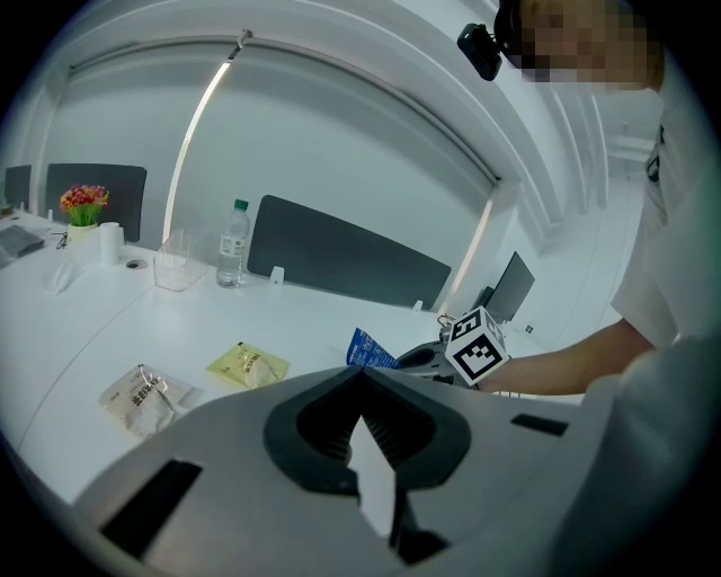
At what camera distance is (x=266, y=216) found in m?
0.419

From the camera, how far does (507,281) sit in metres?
0.717

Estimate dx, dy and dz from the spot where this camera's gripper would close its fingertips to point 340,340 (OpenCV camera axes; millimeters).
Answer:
(-53, 75, 266)

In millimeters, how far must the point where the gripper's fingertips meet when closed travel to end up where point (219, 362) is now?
238

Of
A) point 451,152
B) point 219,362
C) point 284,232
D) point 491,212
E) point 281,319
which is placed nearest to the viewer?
point 219,362

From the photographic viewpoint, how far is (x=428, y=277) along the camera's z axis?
0.713m

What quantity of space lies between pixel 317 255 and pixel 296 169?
0.435m

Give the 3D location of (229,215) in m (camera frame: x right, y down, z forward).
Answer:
(-0.305, -0.160, 0.323)

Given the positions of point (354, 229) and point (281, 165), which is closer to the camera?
point (354, 229)

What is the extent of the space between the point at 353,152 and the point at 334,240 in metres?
0.486

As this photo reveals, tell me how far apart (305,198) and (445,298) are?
1.134 meters

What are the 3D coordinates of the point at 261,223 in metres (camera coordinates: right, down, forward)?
(-0.274, -0.169, 0.421)

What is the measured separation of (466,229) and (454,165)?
0.432m

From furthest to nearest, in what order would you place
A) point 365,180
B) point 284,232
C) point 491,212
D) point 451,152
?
1. point 491,212
2. point 451,152
3. point 365,180
4. point 284,232

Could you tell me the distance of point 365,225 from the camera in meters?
0.811

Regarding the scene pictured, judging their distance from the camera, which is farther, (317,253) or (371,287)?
(371,287)

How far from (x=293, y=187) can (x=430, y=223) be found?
0.753m

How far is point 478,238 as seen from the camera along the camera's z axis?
1.073m

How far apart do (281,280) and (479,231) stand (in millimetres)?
1300

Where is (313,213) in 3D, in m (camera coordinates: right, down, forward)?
(-0.135, -0.204, 0.460)

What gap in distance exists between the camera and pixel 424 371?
0.240 metres

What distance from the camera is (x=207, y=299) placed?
30.3cm

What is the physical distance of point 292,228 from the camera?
0.456m

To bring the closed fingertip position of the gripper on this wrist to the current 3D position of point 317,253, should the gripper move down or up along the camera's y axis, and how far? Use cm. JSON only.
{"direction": "up", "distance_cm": 15.1}

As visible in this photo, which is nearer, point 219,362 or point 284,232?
point 219,362

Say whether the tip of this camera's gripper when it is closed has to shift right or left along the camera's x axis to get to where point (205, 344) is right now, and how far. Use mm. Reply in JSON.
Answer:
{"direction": "left", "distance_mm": 258}

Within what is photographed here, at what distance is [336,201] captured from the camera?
0.726 metres
